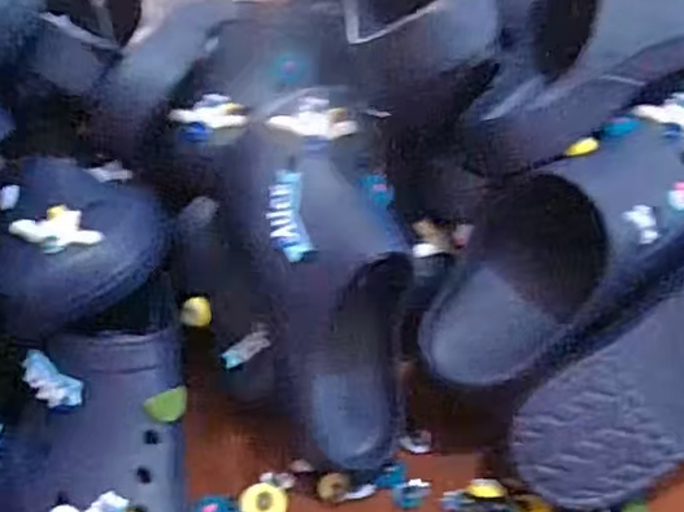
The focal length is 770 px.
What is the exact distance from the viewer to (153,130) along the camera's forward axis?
1.937 feet

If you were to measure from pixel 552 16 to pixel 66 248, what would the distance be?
0.403 meters

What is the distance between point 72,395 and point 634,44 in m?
0.466

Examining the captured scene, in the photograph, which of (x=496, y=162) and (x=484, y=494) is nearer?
(x=484, y=494)

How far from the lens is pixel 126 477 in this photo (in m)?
0.492

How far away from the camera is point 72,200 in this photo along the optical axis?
0.574 metres

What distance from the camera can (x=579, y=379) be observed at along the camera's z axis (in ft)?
1.740

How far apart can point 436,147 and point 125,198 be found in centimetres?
24.7

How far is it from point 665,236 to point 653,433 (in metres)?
0.135

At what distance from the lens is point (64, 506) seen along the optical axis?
47.7 centimetres

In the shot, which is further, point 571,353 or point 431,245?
point 431,245

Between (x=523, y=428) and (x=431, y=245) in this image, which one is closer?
(x=523, y=428)

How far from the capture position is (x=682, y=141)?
1.904 feet

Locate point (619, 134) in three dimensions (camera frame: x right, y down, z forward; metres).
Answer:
(0.206, -0.090, 0.581)

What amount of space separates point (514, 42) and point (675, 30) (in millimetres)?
119

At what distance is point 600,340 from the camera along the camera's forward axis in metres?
0.534

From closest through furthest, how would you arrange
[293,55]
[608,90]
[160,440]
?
[160,440] < [608,90] < [293,55]

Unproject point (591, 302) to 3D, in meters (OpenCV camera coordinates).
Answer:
(0.172, 0.032, 0.537)

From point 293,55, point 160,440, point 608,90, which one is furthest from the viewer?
point 293,55

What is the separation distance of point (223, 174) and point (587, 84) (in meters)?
0.278

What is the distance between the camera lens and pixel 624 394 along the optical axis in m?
0.527

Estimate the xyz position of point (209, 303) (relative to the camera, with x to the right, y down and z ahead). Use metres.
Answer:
(-0.106, 0.038, 0.615)

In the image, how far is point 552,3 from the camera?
61.5 cm
